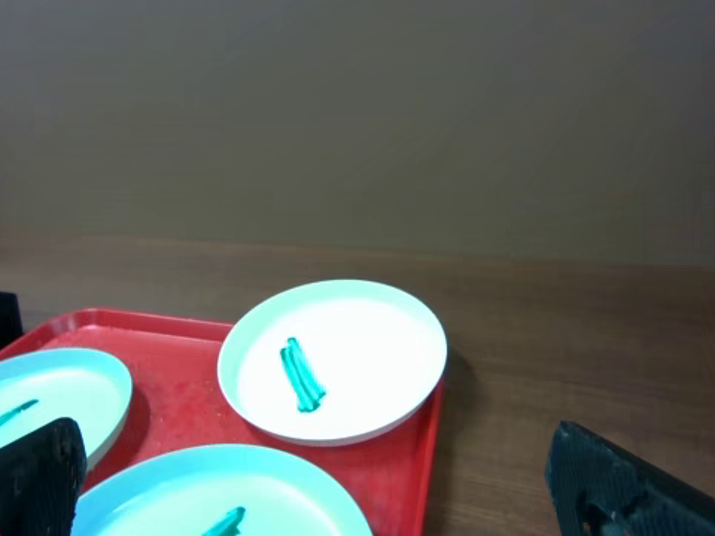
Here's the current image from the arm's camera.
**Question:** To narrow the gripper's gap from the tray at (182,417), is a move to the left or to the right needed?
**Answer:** left

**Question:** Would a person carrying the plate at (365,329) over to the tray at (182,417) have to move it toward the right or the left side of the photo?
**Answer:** left

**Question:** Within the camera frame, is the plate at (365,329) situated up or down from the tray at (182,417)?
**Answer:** up

